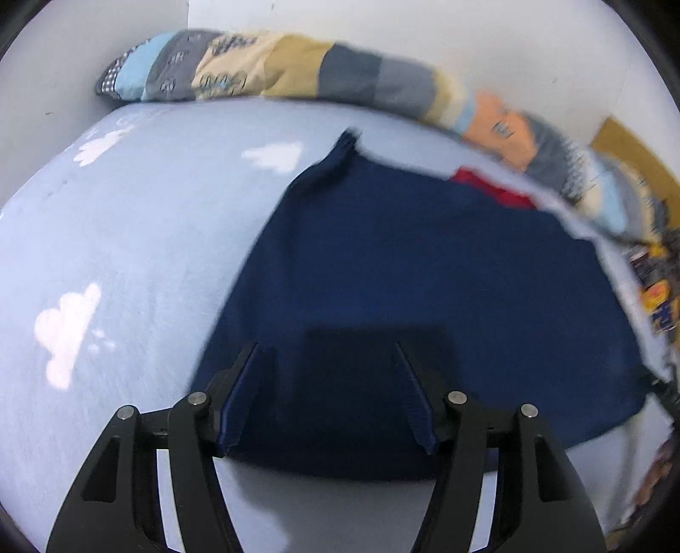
Estimate depth: pixel (387, 490). A rough figure will do. Tell me briefly.
Answer:
11 cm, roughly.
How far off is pixel (271, 61) from pixel (388, 352)? A rough figure will do. Tell me briefly.
Answer:
Straight line: 53 cm.
How much depth separates pixel (388, 352) from pixel (442, 135)? A rough figure will do. Tell me briefly.
Answer:
30 cm, approximately.
Compute the depth of pixel (420, 231) in camera coordinates. A rough figure will do. Tell me briefly.
Answer:
I'd say 20 cm.
In this image, is pixel (321, 463) over 17 cm away from the camera? Yes or no?
Answer:
no
Report the depth value at pixel (157, 149). A rough figure will do. Tell me briefly.
Answer:
Pixel (157, 149) sits about 29 cm away.
